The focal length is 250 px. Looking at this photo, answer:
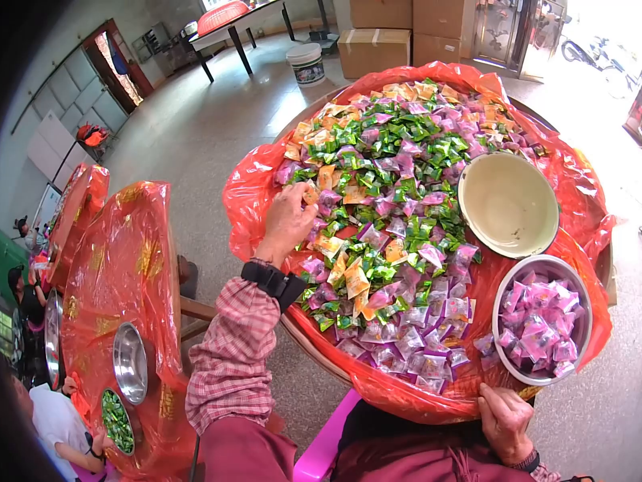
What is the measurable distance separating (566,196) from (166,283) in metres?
0.974

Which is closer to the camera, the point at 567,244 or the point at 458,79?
the point at 567,244

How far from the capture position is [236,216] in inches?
17.69

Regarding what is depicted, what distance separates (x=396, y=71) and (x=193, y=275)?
130.7 cm

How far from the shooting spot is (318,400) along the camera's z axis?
0.883m

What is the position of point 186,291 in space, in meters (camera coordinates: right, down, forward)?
(-0.739, 0.265, 1.171)

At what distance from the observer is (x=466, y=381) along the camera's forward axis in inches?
11.94

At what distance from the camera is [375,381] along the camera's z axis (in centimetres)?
30.9

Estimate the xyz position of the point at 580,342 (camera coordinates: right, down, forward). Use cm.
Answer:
(41.7, 17.4, 20.4)

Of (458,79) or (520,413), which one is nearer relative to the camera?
(520,413)

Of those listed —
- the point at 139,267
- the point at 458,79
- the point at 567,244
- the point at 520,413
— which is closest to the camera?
the point at 520,413

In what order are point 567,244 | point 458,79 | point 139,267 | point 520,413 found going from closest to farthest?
point 520,413
point 567,244
point 458,79
point 139,267

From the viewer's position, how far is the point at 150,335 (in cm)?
51.1

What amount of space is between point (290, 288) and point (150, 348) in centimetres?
48.4

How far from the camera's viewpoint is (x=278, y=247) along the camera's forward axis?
1.079ft

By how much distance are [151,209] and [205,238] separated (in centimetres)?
75.7

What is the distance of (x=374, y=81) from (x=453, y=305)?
0.619 m

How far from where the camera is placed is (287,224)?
34.8cm

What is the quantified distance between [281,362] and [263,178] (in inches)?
32.02

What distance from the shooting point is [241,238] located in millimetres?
446

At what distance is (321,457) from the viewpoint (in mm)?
362

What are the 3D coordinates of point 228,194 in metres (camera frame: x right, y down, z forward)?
(-0.184, -0.090, 0.459)
